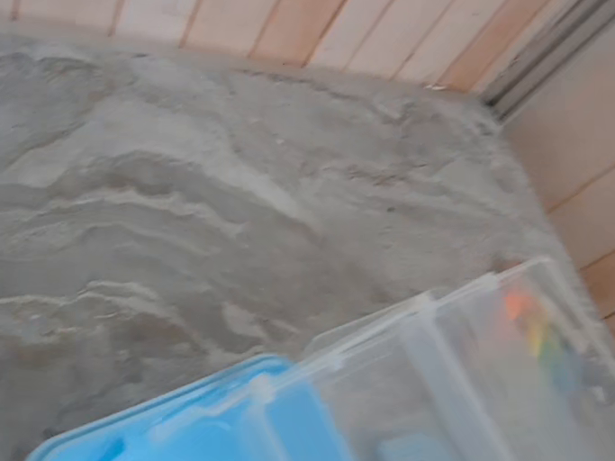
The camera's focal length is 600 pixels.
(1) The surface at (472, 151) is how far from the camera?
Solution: 67.9 centimetres
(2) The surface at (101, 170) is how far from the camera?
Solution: 39.2 centimetres
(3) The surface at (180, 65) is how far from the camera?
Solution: 49.2 centimetres
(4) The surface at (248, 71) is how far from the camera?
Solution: 53.7 centimetres
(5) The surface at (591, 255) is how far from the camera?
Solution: 73.5 centimetres
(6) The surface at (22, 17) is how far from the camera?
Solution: 45.0 centimetres
